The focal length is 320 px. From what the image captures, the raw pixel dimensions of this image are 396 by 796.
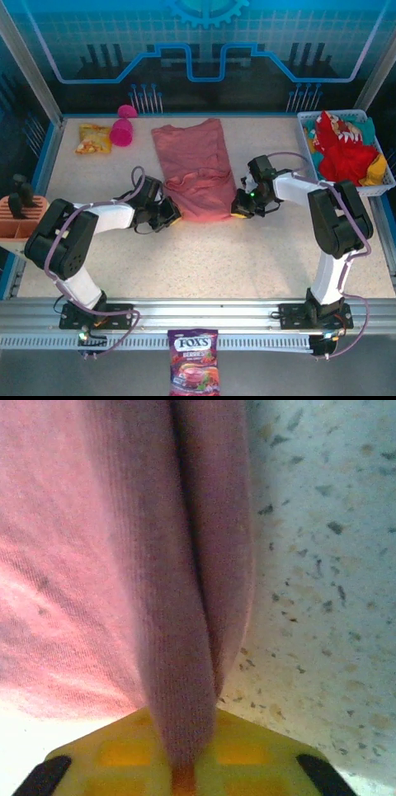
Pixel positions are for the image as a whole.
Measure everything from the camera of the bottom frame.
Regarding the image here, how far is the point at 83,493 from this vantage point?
8.1cm

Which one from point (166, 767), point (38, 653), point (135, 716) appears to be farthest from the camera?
point (38, 653)

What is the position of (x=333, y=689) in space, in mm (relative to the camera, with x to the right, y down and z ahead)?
(31, 21, 76)

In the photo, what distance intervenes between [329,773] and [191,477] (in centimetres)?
6.2

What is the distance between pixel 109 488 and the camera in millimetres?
65

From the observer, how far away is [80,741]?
68 mm

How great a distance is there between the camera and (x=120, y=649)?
0.10 metres

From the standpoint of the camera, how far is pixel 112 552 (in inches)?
2.80

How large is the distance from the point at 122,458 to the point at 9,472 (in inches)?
2.03

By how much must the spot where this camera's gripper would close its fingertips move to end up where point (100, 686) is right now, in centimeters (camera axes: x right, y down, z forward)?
(-3.0, -0.5, 1.8)

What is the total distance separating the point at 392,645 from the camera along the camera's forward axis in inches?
2.59

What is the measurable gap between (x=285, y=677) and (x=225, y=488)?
0.05 meters

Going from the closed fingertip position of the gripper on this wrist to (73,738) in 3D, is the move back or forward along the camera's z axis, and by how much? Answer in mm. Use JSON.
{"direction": "forward", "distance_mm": 64}

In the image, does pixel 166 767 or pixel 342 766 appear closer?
pixel 166 767

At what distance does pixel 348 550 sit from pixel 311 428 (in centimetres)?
2.3

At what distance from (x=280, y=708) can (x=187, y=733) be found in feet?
0.09

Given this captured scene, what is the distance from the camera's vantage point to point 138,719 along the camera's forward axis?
78mm

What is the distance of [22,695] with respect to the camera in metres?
0.13

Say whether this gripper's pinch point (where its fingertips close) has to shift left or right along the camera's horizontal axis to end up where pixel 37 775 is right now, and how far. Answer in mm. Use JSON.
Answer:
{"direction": "left", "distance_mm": 25}

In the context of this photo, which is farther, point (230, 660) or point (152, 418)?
point (230, 660)

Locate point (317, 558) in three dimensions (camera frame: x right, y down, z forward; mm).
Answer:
(24, -8, 67)

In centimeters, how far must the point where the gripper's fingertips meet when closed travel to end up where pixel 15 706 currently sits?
9.0

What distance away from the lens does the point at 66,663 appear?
0.368 feet

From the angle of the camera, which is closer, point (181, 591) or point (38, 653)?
point (181, 591)

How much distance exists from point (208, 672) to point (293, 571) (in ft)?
0.10

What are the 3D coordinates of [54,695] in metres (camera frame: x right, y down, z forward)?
(-0.057, 0.038, 0.123)

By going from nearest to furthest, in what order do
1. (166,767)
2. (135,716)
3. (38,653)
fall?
(166,767)
(135,716)
(38,653)
